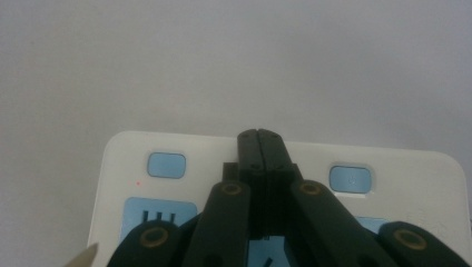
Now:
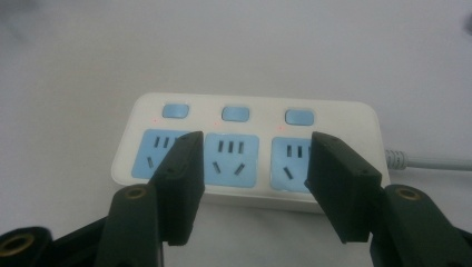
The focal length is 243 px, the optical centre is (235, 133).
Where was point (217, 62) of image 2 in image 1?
[219, 53]
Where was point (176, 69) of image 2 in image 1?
[160, 65]
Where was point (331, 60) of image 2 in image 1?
[385, 50]
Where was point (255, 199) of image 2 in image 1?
out of view
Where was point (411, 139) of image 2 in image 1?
out of view
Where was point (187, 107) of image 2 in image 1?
[183, 158]
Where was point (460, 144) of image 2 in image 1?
out of view
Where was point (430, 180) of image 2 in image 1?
out of view
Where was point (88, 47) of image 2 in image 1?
[23, 23]
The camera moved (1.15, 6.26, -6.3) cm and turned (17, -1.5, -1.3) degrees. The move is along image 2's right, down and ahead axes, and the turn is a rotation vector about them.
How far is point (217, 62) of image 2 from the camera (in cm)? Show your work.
Same point in image 1: (219, 53)
Lens distortion: small
With the camera's turn undone = (219, 53) rotated by (-17, 1.5, 1.3) degrees = (227, 128)
Parallax in y = 128 - 62 = 66 px
Pixels from centre = 128 - 133 = -5 px
Depth = (focal length × move down - pixels from centre × move ahead) / parallax = (243 × 6.26 - (-5) × (-6.3)) / 66 = (1521.18 - 31.5) / 66 = 1489.68 / 66 = 22.6 cm
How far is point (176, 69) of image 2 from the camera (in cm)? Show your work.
Same point in image 1: (160, 65)
Lens distortion: small
With the camera's turn undone = (160, 65) rotated by (-17, 1.5, 1.3) degrees = (170, 137)
Parallax in y = 137 - 69 = 68 px
Pixels from centre = 137 - 133 = 4 px
Depth = (focal length × move down - pixels from centre × move ahead) / parallax = (243 × 6.26 - 4 × (-6.3)) / 68 = (1521.18 - (-25.2)) / 68 = 1546.38 / 68 = 22.7 cm
